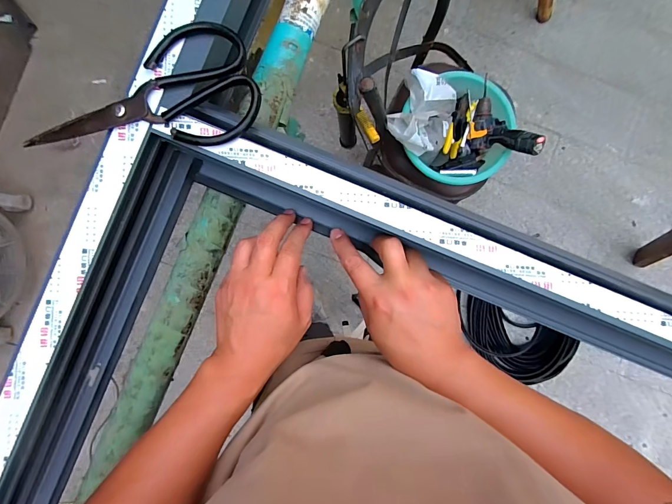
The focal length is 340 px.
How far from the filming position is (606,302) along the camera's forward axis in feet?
1.059

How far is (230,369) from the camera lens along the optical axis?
0.338m

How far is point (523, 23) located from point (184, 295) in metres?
1.911

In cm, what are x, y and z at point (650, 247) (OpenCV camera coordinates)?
(126.3, -1.7, 135.4)

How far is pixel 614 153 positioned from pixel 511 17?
0.787 metres

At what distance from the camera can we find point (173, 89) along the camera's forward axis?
33.2 cm

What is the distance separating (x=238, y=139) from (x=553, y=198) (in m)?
1.619

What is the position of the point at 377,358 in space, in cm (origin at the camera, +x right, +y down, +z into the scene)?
(4.6, 11.9, 37.7)

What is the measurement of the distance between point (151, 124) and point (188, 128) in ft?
0.118

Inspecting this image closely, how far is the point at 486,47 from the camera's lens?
1.552 meters

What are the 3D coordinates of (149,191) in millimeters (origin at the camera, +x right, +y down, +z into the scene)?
(-206, -67, 373)

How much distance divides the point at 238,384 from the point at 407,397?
16.3 cm

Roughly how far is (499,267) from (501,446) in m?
0.152

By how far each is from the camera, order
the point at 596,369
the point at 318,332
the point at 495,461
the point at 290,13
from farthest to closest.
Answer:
the point at 596,369
the point at 318,332
the point at 290,13
the point at 495,461

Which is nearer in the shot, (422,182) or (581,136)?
(422,182)

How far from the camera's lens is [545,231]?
4.904 feet

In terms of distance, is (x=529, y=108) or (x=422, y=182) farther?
(x=529, y=108)

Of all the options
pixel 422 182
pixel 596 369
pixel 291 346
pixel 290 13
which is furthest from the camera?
pixel 596 369

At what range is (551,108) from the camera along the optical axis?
1548mm

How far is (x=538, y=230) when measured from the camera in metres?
1.502

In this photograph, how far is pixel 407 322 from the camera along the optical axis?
0.335 metres

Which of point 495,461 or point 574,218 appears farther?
point 574,218

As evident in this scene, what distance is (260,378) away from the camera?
0.343 metres
